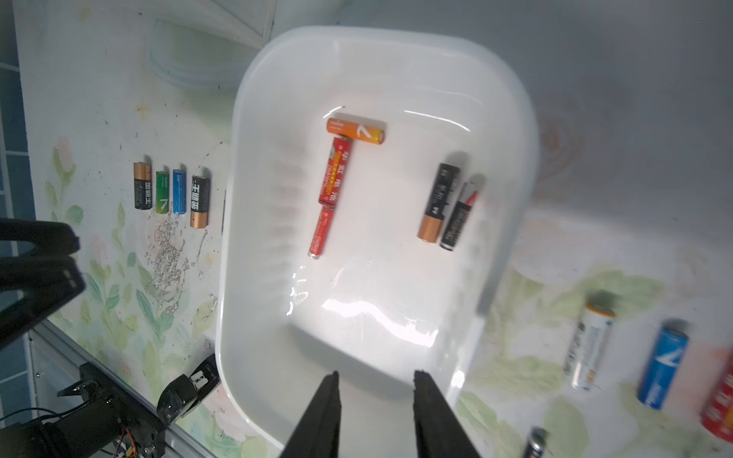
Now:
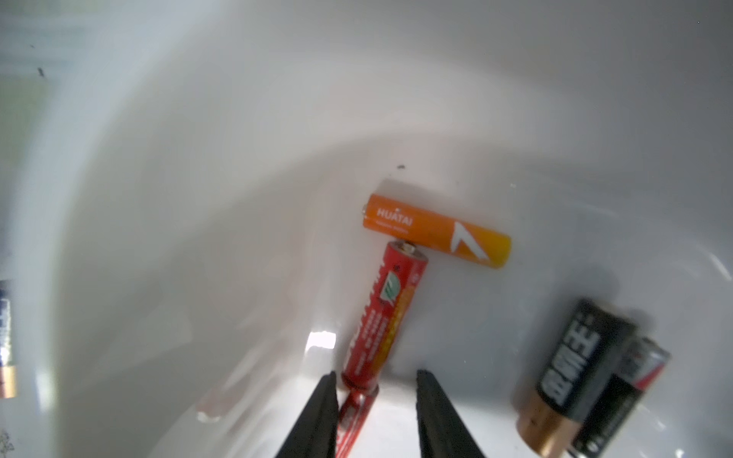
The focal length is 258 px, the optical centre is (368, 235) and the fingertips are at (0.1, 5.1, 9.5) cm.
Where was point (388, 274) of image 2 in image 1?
[331, 146]
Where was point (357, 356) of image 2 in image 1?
[322, 187]
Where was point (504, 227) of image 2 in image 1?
[381, 126]
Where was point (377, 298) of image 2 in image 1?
[328, 158]
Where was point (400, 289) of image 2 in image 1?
[335, 152]
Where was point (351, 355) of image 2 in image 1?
[321, 189]
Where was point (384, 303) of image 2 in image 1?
[330, 160]
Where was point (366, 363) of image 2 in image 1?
[326, 191]
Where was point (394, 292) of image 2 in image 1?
[333, 154]
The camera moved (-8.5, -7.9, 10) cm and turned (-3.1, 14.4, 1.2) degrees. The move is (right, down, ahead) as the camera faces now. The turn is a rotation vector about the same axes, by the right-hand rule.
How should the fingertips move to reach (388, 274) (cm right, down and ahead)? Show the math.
Match in image 1: (331, 146)
Lens distortion: small, but non-square pixels can throw off triangulation
Depth by eye ≈ 8.2 cm
Right of the camera = (x - centre x) · depth / focal length = (388 - 368) · 8.2 / 258 = 0.6 cm
Down from the camera = (y - centre y) · depth / focal length = (274 - 235) · 8.2 / 258 = 1.2 cm
Offset = (right, down, depth) - fingertips = (0.6, 1.2, 8.2) - (0.1, 5.1, 9.5) = (0.5, -3.9, -1.3) cm
Would closing now pinch that exact spot? no
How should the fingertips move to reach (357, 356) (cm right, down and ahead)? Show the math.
Match in image 1: (322, 187)
Lens distortion: small, but non-square pixels can throw off triangulation
Depth by eye ≈ 8.9 cm
Right of the camera ≈ -0.4 cm
Down from the camera ≈ 3.9 cm
Offset = (right, down, depth) - fingertips = (-0.4, 3.9, 8.9) - (0.1, 5.1, 9.5) = (-0.5, -1.2, -0.6) cm
Would closing now pinch that exact spot? maybe
